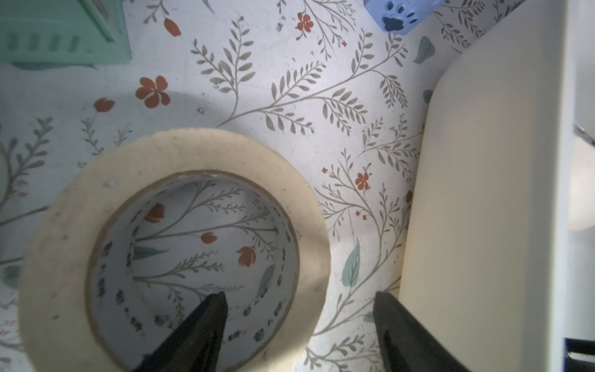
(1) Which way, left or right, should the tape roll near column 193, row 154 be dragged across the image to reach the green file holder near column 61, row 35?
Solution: left
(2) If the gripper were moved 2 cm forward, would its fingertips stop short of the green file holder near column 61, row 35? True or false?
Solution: true
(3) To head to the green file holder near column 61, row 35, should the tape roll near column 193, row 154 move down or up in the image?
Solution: up
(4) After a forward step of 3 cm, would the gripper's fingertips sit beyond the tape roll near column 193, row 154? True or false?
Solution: true
